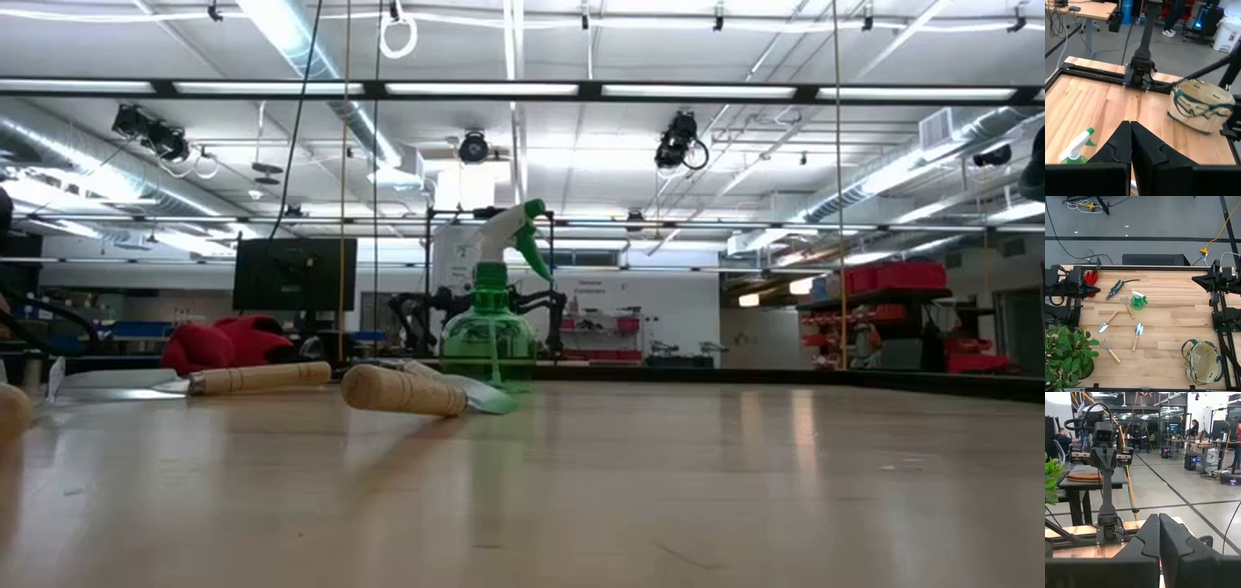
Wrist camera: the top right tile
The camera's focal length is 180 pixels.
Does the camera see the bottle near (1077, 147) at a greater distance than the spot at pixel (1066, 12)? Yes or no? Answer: no
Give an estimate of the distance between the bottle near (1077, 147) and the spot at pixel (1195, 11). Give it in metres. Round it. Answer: around 4.4 m
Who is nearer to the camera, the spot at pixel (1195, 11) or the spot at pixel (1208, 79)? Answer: the spot at pixel (1208, 79)
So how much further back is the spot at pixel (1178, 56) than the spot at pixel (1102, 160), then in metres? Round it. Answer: around 3.3 m
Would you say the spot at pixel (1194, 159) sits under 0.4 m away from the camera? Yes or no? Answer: no
